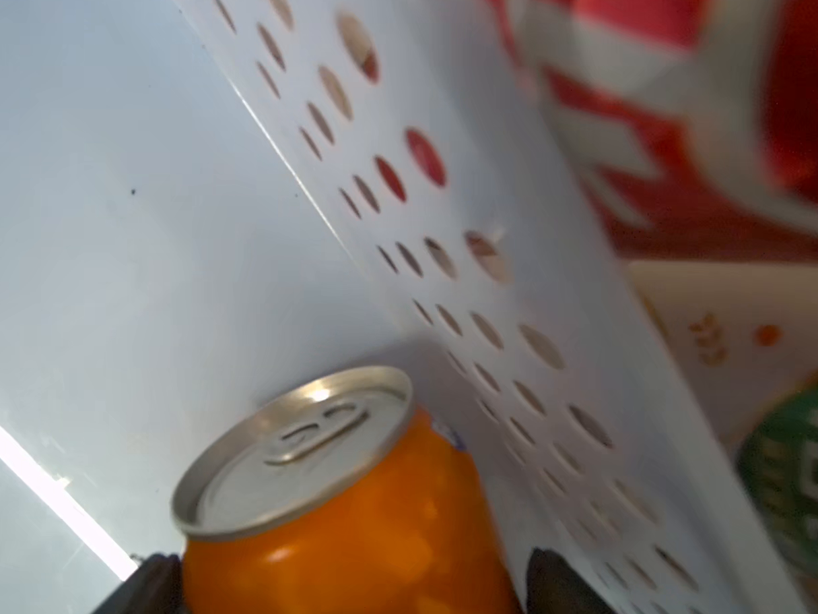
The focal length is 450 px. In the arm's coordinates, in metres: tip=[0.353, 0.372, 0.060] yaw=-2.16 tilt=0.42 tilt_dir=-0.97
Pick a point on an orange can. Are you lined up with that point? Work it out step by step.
Orange can: at (340, 517)
Spot straight below the gripper: (357, 576)
Error right in the image: about -0.006 m
Error up in the image: about 0.024 m
Image right, in the arm's axes = (cos(yaw), sin(yaw)) = (cos(-2.16), sin(-2.16)) = (-0.556, -0.831)
Image up, in the arm's axes = (-sin(yaw), cos(yaw)) = (0.831, -0.556)
Move = error right * image right + error up * image up = -0.006 * (-0.556, -0.831) + 0.024 * (0.831, -0.556) = (0.023, -0.008) m
New position = tip + move = (0.353, 0.372) + (0.023, -0.008) = (0.376, 0.364) m
Distance to move = sqrt(0.023^2 + (-0.008)^2) = 0.024 m
Lined up (within 0.02 m)? 0.024 >= 0.02, so no
